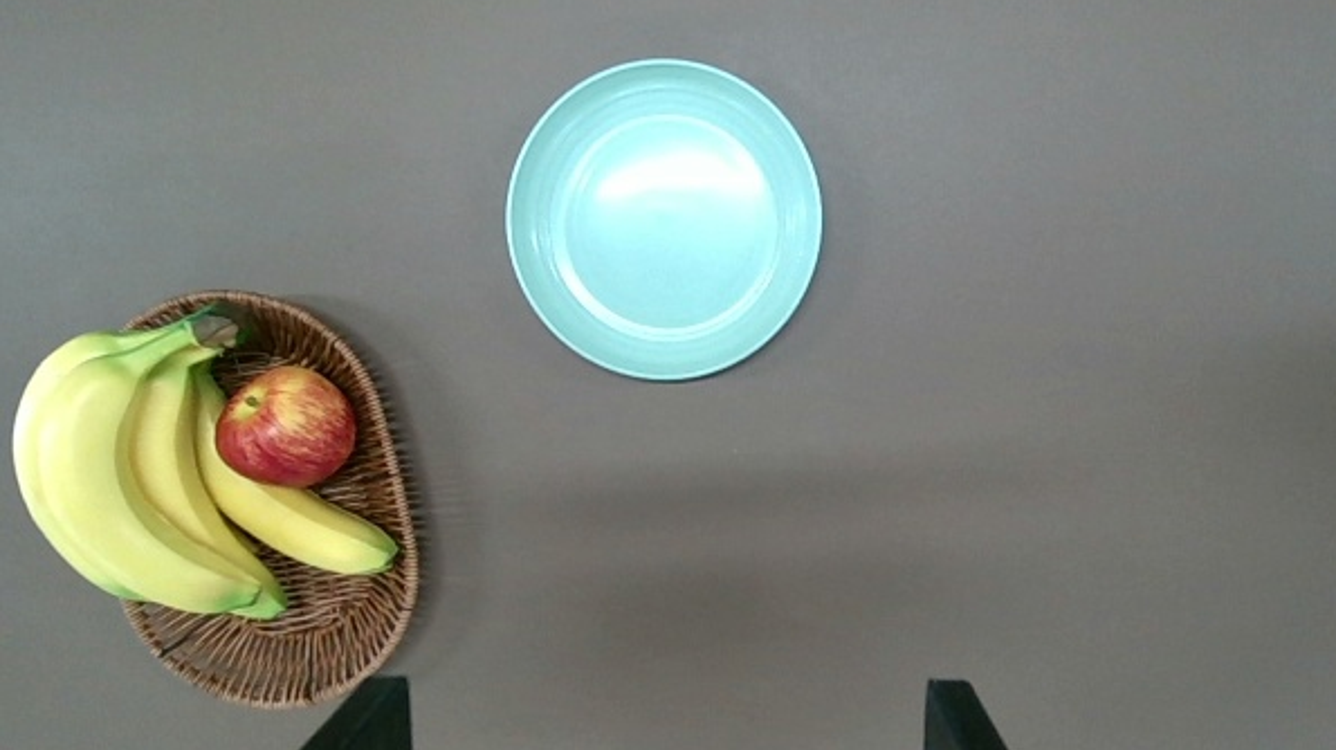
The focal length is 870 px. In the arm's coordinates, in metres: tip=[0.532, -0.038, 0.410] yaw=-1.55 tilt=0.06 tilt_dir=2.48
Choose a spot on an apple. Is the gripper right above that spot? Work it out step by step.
Apple: pixel (286, 427)
Spot straight below the gripper: (733, 379)
Gap right in the image ≈ -0.262 m
Gap up in the image ≈ -0.015 m
Image right, in the arm's axes = (cos(yaw), sin(yaw)) = (cos(-1.55), sin(-1.55)) = (0.021, -1.000)
Image up, in the arm's axes = (-sin(yaw), cos(yaw)) = (1.000, 0.021)
Move = gap right × image right + gap up × image up = -0.262 × (0.021, -1.000) + (-0.015) × (1.000, 0.021) = (-0.021, 0.262) m
Target = tip + move = (0.532, -0.038) + (-0.021, 0.262) = (0.511, 0.224) m
Distance to move = √((-0.021)² + 0.262²) = 0.263 m
Lined up (within 0.02 m)? 0.263 ≥ 0.02, so no
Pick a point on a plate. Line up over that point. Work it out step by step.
Plate: pixel (665, 212)
Spot straight below the gripper: (733, 379)
Gap right in the image ≈ -0.042 m
Gap up in the image ≈ 0.109 m
Image right, in the arm's axes = (cos(yaw), sin(yaw)) = (cos(-1.55), sin(-1.55)) = (0.021, -1.000)
Image up, in the arm's axes = (-sin(yaw), cos(yaw)) = (1.000, 0.021)
Move = gap right × image right + gap up × image up = -0.042 × (0.021, -1.000) + 0.109 × (1.000, 0.021) = (0.108, 0.044) m
Target = tip + move = (0.532, -0.038) + (0.108, 0.044) = (0.640, 0.006) m
Distance to move = √(0.108² + 0.044²) = 0.117 m
Lined up already (within 0.02 m)? 0.117 ≥ 0.02, so no
